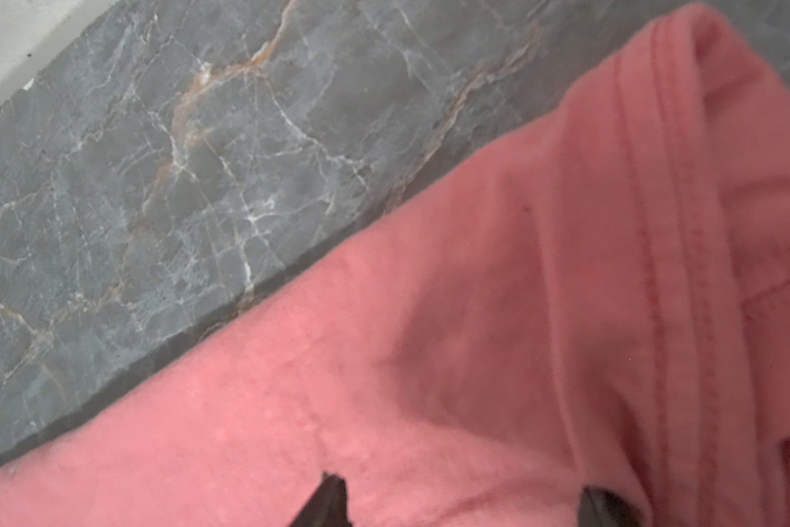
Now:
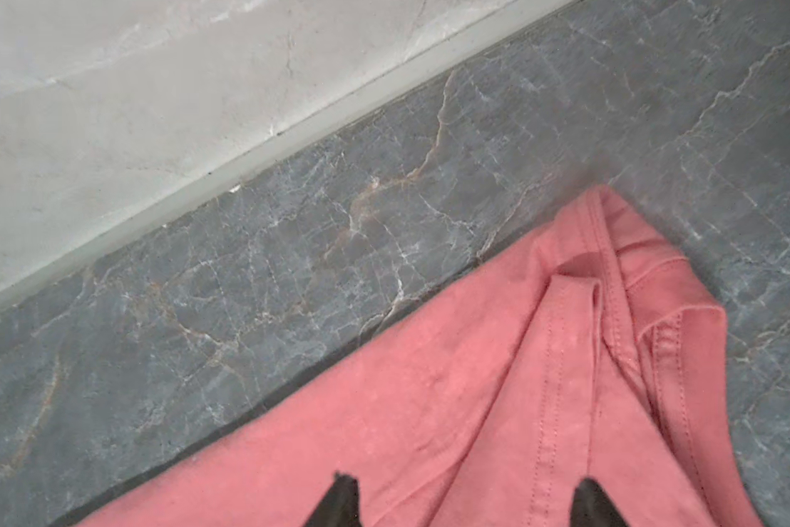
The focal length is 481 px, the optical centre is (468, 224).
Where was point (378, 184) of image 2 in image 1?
[210, 76]
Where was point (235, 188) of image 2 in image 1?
[29, 84]
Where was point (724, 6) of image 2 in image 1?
out of view
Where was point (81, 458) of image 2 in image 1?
out of view
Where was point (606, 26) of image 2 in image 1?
out of view
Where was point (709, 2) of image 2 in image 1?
out of view
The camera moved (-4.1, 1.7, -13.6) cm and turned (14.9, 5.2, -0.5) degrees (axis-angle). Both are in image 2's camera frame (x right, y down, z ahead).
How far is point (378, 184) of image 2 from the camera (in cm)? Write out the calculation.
Match in image 1: (210, 76)
Lens distortion: small, but non-square pixels can throw off triangulation
Depth ≈ 28.4 cm
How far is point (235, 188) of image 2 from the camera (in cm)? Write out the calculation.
Match in image 1: (29, 84)
Lens distortion: small
Without the rotation = (29, 84) rotated by (-14.9, -5.2, 0.5) degrees = (-35, 202)
Shift in x = -35 − 235 = -270 px
Pixels from centre = -35 − 468 = -503 px
Depth = (focal length × move right − pixels from centre × move ahead) ÷ shift = (481 × (-4.1) − (-503) × (-13.6)) ÷ (-270) = (-1972.1 − 6840.8) ÷ (-270) = -8812.9 ÷ (-270) = 32.6 cm
